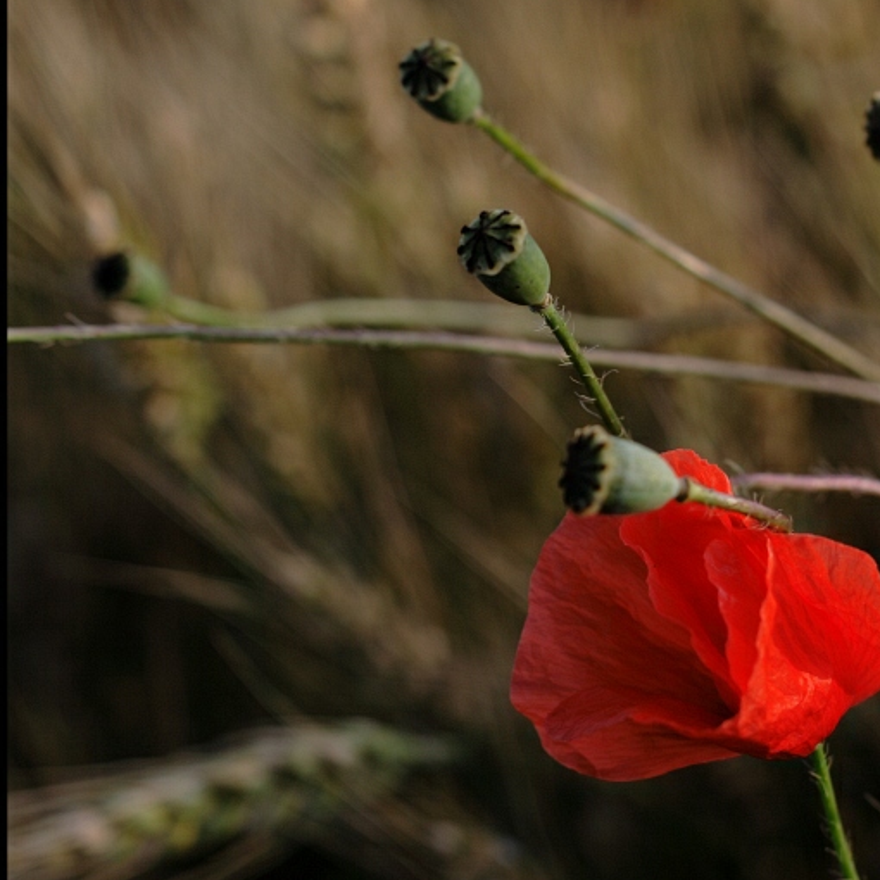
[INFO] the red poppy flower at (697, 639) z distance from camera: 24 centimeters
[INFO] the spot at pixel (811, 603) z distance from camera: 25 centimeters
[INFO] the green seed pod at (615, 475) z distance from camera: 22 centimeters
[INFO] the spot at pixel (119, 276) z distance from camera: 31 centimeters
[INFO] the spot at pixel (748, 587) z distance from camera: 25 centimeters
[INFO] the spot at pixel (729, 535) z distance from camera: 25 centimeters
